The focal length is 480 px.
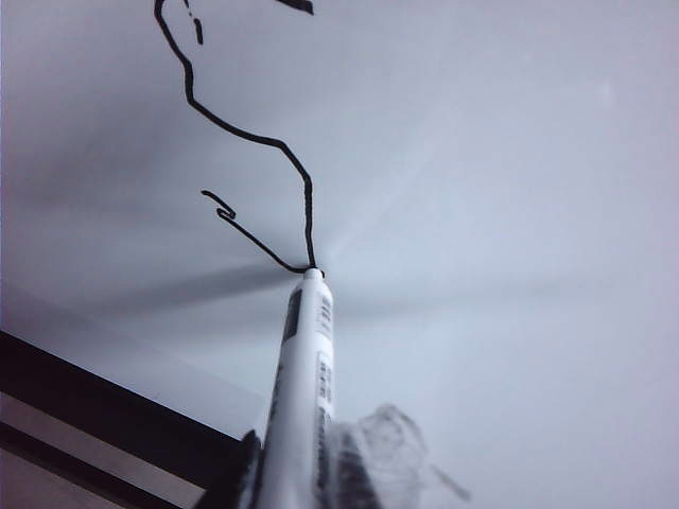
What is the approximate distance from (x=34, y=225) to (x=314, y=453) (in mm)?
214

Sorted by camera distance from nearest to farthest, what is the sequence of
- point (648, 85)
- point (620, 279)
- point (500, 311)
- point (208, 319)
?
point (648, 85) → point (620, 279) → point (500, 311) → point (208, 319)

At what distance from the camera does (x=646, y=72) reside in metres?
0.109

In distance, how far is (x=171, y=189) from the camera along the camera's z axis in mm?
187

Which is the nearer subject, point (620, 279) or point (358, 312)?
point (620, 279)

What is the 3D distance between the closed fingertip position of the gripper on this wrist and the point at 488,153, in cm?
9.0

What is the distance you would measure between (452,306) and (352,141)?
0.236ft

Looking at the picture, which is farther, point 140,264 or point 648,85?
point 140,264

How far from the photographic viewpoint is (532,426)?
0.208m

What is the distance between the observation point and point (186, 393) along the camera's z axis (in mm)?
318

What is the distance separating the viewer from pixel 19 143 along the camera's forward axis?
0.199 m

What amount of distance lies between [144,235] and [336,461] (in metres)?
0.161

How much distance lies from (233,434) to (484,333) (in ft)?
0.749

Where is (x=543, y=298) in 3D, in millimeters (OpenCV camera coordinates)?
(65, 15, 159)

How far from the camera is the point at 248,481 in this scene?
82 millimetres

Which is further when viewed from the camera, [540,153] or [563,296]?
[563,296]

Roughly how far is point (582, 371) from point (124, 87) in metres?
0.187

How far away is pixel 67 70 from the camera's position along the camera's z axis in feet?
0.535

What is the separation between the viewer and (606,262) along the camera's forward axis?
0.143 metres

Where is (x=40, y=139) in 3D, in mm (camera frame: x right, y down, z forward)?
(-121, -45, 192)

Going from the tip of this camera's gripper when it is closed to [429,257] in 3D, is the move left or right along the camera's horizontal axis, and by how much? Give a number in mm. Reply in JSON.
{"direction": "right", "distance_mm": 38}

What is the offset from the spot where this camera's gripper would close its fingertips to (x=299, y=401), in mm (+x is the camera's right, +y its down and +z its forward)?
(-1, -5, 8)

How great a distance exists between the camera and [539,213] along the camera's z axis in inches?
5.51

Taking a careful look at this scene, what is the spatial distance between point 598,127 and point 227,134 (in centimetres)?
11.0

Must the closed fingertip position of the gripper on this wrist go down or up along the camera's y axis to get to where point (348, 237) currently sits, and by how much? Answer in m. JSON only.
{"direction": "up", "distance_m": 0.043}

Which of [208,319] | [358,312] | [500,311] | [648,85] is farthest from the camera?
[208,319]

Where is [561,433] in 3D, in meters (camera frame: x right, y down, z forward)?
(0.091, 0.076, 0.203)
